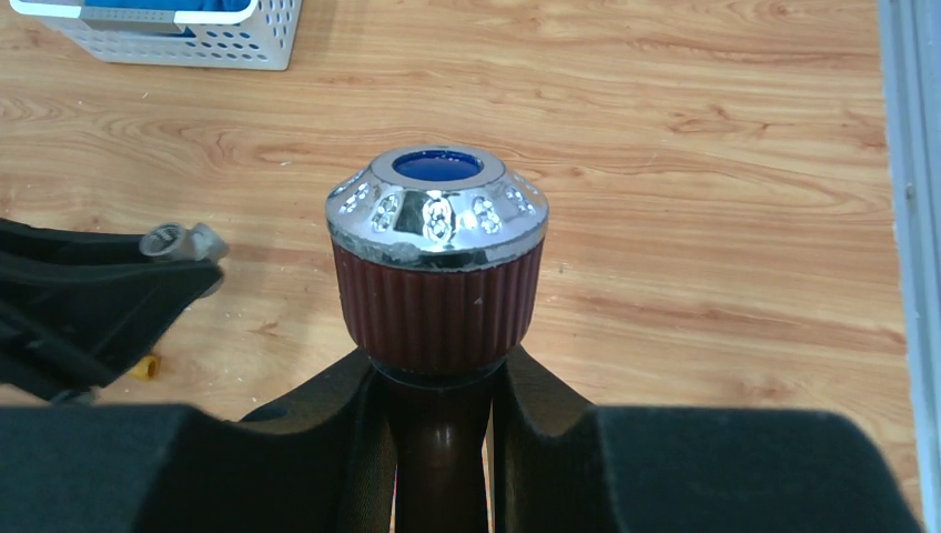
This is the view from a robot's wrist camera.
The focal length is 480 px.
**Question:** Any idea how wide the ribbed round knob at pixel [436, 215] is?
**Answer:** My estimate is 3.4 centimeters.

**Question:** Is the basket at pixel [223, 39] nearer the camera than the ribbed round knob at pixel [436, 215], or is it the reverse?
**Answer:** The ribbed round knob sits closer.

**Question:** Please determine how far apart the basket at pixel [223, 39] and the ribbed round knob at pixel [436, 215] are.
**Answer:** 43.4 centimeters or so.

